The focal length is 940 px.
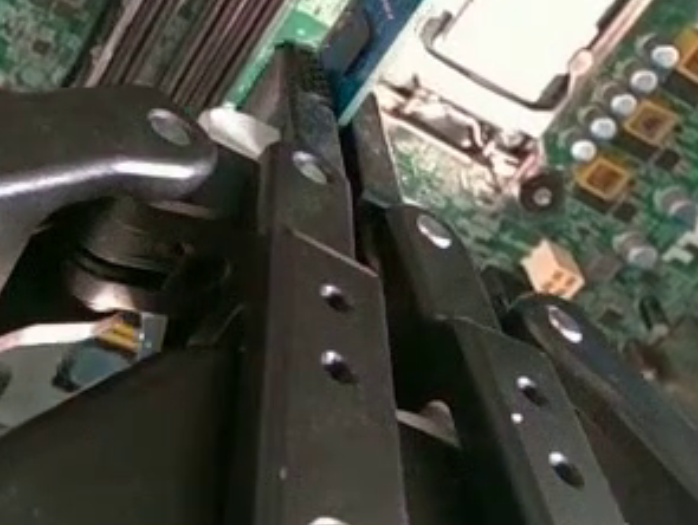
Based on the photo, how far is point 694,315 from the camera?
28.4cm

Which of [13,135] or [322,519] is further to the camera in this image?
[13,135]

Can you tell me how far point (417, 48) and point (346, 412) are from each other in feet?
0.49

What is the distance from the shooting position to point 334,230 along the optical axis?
12.0 cm

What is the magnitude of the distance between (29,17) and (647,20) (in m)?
0.14

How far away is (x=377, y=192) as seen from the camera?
13.6 centimetres

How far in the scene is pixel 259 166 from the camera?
127mm

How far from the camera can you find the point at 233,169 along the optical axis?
12.4 cm

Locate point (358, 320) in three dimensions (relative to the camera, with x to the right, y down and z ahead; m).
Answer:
(0.001, 0.006, 0.097)

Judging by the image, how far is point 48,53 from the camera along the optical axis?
0.21 metres

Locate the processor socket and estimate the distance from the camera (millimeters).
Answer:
[531, 5], 215 millimeters

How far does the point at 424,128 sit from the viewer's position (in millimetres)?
234

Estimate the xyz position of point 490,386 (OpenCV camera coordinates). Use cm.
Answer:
(1.4, 1.2, 9.7)

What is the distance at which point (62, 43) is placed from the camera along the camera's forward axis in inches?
8.37

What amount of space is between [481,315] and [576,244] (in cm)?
15.3

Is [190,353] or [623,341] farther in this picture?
[623,341]

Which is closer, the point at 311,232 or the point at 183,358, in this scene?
the point at 183,358

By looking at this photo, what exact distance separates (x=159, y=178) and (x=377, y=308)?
0.03 m
